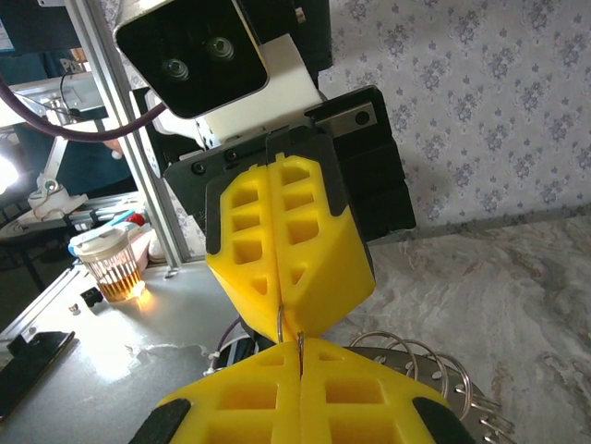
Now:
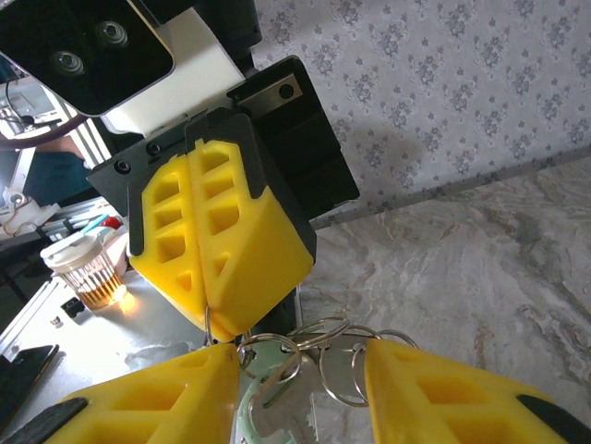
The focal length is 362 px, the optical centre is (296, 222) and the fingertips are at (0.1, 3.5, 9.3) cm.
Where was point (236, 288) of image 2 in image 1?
[310, 298]
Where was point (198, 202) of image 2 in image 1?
[276, 211]
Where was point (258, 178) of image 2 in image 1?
[339, 197]
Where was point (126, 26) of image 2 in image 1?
[233, 43]
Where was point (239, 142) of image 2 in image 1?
[320, 161]
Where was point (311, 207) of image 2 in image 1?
[366, 231]
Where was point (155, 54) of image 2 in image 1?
[243, 69]
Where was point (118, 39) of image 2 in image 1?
[224, 53]
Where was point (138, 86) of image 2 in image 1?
[230, 97]
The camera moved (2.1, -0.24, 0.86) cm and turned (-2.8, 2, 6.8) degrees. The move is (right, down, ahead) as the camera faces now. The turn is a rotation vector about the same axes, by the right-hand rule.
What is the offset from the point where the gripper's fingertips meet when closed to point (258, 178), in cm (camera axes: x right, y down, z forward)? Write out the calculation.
Match in image 1: (339, 197)
Lens distortion: small
Corrected for the turn = (339, 197) rotated by (2.8, -2, -6.8) degrees = (322, 175)
Disparity in x = 322 - 258 = 64 px
Pixels from centre = 322 - 296 = 26 px
Depth = (focal length * move right - pixels from centre * move ahead) / disparity = (362 * 2.1 - 26 * 0.86) / 64 = (760.2 - 22.36) / 64 = 737.84 / 64 = 11.5 cm
Right of the camera = (x - centre x) * depth / focal length = (258 - 296) * 11.5 / 362 = -1.2 cm
Down from the camera = (y - centre y) * depth / focal length = (178 - 222) * 11.5 / 362 = -1.4 cm
Offset = (right, down, depth) - fingertips = (-1.2, -1.4, 11.5) - (0.1, 3.5, 9.3) = (-1.3, -4.9, 2.2) cm
If I closed now, would that point be between the fingertips? no
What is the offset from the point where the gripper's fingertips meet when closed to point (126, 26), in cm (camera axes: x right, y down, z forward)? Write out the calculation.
Match in image 1: (233, 43)
Lens distortion: small
Corrected for the turn = (233, 43) rotated by (2.8, -2, -6.8) degrees = (196, 29)
Disparity in x = 196 - 126 = 70 px
Pixels from centre = 196 - 296 = -100 px
Depth = (focal length * move right - pixels from centre * move ahead) / disparity = (362 * 2.1 - (-100) * 0.86) / 70 = (760.2 - (-86)) / 70 = 846.2 / 70 = 12.1 cm
Right of the camera = (x - centre x) * depth / focal length = (126 - 296) * 12.1 / 362 = -5.7 cm
Down from the camera = (y - centre y) * depth / focal length = (26 - 222) * 12.1 / 362 = -6.6 cm
Offset = (right, down, depth) - fingertips = (-5.7, -6.6, 12.1) - (0.1, 3.5, 9.3) = (-5.8, -10.1, 2.8) cm
If I closed now, would that point be between the fingertips? no
